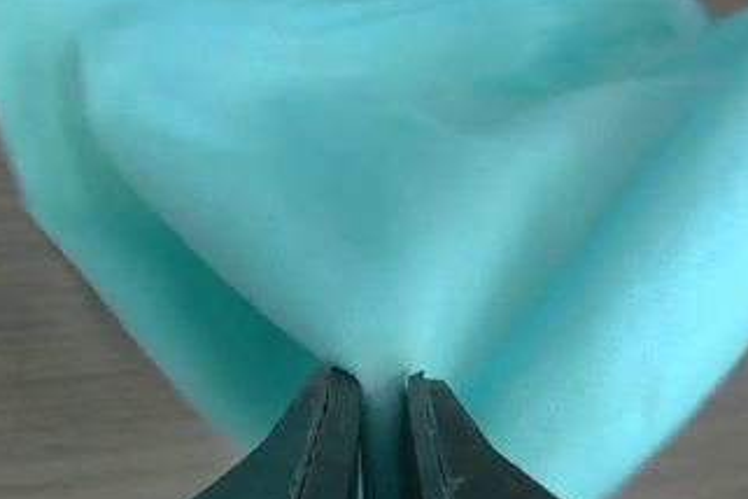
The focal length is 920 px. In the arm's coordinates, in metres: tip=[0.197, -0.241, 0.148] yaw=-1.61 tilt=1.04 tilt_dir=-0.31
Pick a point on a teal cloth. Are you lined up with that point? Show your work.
Teal cloth: pixel (343, 78)
Spot straight below the gripper: (241, 397)
Offset right in the picture ≈ 0.031 m
Offset up in the picture ≈ 0.090 m
Picture right, in the arm's axes = (cos(yaw), sin(yaw)) = (cos(-1.61), sin(-1.61)) = (-0.039, -0.999)
Picture up, in the arm's axes = (-sin(yaw), cos(yaw)) = (0.999, -0.039)
Move = offset right * picture right + offset up * picture up = 0.031 * (-0.039, -0.999) + 0.090 * (0.999, -0.039) = (0.089, -0.034) m
Target = tip + move = (0.197, -0.241) + (0.089, -0.034) = (0.286, -0.275) m
Distance to move = sqrt(0.089^2 + (-0.034)^2) = 0.095 m
Lined up (within 0.02 m)? 0.095 >= 0.02, so no
